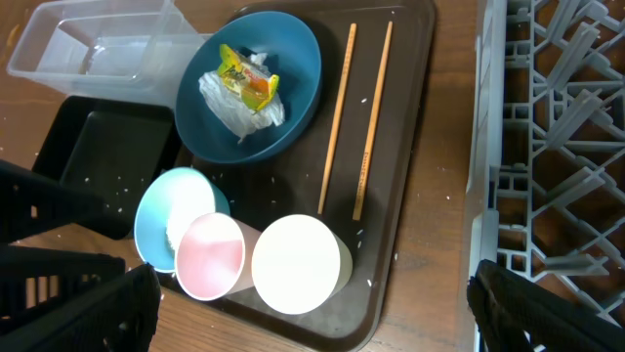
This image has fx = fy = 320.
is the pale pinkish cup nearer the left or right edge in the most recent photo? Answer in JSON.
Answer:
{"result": "left"}
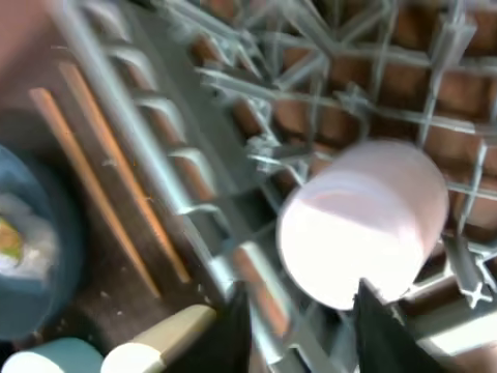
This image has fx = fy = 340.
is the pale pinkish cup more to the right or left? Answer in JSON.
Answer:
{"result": "right"}
